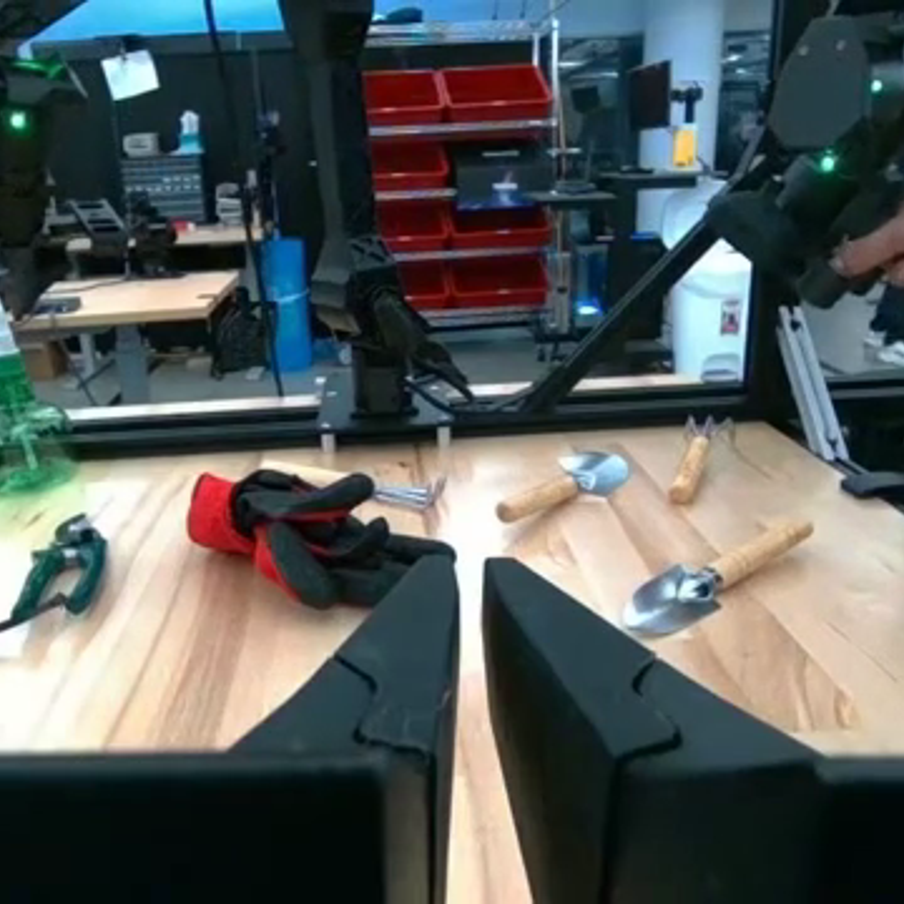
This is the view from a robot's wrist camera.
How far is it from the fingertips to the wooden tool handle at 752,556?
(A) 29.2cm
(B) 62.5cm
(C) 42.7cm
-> C
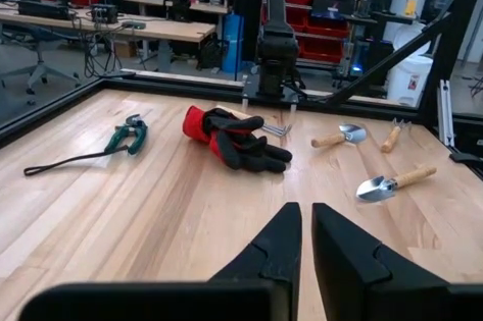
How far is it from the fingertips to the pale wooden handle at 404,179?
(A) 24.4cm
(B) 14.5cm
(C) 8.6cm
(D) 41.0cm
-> D
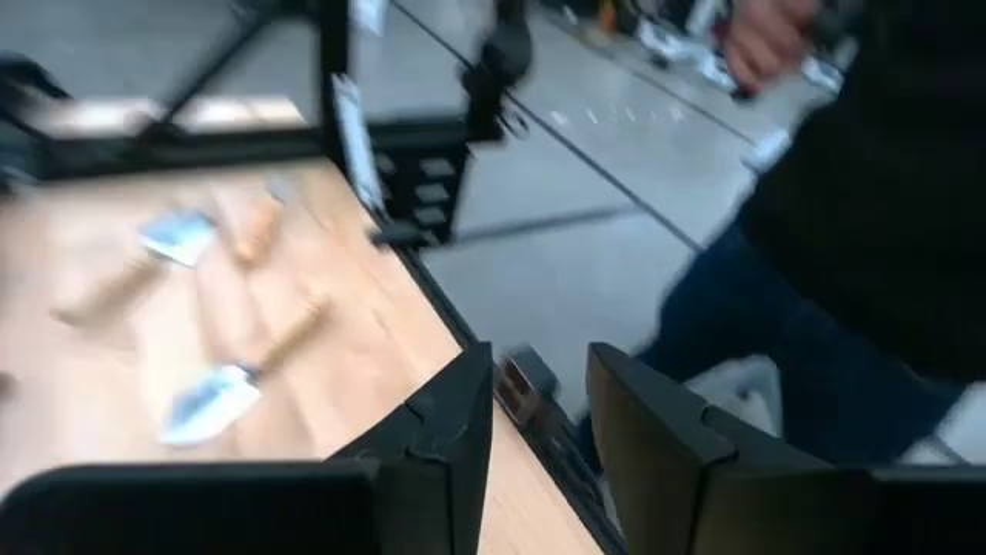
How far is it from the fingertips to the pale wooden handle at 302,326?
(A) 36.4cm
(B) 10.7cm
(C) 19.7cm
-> A
